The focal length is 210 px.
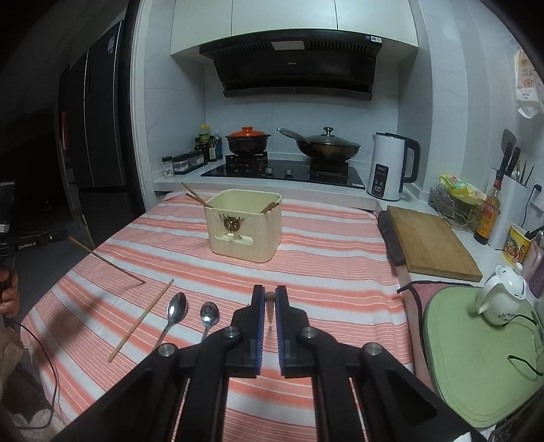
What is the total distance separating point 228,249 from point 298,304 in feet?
0.699

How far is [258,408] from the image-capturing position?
0.205 meters

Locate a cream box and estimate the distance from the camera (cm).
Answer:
(244, 227), 44.3 cm

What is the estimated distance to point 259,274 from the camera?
445 mm

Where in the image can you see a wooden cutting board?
[430,241]

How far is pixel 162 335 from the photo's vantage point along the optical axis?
11.75 inches

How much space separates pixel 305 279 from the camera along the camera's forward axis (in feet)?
1.398

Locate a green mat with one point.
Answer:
(476, 357)

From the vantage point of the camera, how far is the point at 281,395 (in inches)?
8.76

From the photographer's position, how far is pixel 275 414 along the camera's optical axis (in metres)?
0.197

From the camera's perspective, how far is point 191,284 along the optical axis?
1.361 ft

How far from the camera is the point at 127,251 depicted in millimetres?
507

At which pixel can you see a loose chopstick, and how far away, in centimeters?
[141,319], 32.0 centimeters

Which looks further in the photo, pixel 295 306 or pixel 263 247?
pixel 263 247

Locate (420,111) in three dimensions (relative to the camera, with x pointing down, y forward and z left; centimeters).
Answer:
(-56.2, 63.1, -68.8)

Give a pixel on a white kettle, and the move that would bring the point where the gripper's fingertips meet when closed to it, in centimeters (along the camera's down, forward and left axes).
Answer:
[391,170], offset (-26.5, 49.2, -43.3)

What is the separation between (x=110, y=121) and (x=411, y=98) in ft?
5.159

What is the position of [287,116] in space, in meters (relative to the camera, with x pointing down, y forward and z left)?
(-0.734, 1.148, -0.121)

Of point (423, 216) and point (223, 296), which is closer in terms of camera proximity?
point (223, 296)

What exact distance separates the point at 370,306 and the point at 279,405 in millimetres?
244

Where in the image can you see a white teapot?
(503, 299)

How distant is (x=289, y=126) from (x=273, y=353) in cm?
124.7

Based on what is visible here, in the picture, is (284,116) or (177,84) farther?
(284,116)
